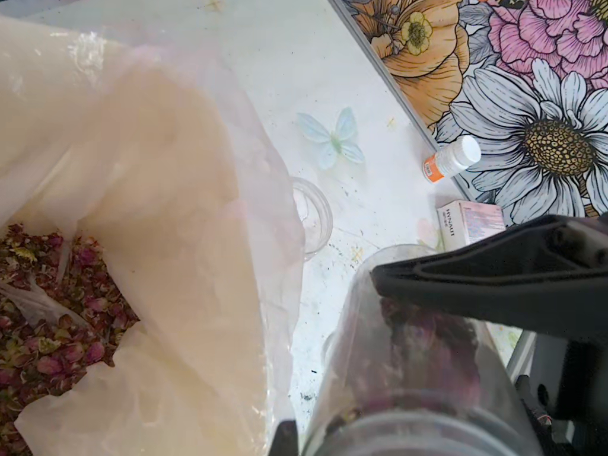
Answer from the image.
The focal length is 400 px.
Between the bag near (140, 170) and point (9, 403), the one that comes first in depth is the bag near (140, 170).
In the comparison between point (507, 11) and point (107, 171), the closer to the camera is point (107, 171).
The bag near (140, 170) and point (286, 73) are thirty-nine centimetres apart.
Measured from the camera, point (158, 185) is twenty-two centimetres away.
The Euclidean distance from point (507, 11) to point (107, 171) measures sixty centimetres.
